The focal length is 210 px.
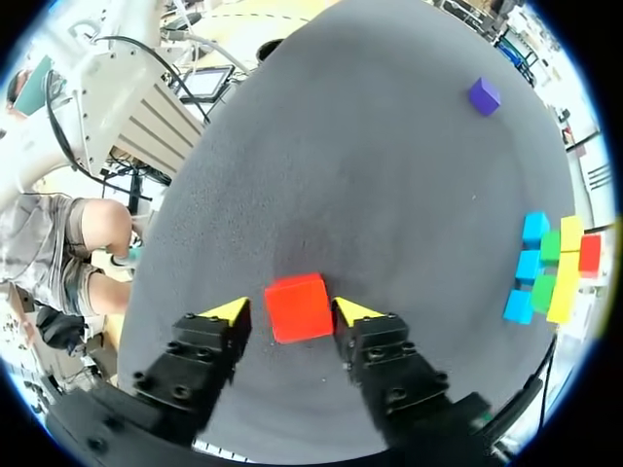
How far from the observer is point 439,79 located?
0.13m

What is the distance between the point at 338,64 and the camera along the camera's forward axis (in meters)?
0.14

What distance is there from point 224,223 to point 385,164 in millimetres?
115

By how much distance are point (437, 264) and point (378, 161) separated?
8.2cm

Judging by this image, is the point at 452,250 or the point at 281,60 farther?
the point at 281,60

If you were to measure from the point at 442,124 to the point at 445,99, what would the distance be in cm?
3.7

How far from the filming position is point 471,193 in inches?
4.73

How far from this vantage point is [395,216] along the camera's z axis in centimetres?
12.3

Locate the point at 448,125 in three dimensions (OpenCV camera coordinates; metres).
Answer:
(0.128, -0.087, 0.127)

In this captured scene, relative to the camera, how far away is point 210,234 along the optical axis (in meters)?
0.13

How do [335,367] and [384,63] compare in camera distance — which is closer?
[335,367]

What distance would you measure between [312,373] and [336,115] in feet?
0.60

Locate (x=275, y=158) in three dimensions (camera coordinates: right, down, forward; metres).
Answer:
(-0.016, -0.046, 0.132)

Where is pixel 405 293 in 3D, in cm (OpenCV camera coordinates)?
(6.9, 4.3, 11.7)

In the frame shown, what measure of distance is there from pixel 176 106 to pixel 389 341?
20.61 inches

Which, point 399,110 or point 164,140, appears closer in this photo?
point 399,110

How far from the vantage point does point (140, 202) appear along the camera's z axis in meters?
0.69

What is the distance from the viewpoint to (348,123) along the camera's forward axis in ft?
0.43

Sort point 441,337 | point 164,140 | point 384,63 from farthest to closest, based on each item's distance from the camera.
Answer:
point 164,140 → point 384,63 → point 441,337

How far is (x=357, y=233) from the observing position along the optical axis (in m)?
0.12

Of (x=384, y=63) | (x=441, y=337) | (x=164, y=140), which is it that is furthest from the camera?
(x=164, y=140)

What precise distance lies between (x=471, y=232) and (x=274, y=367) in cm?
17.6

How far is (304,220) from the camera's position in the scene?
0.415ft
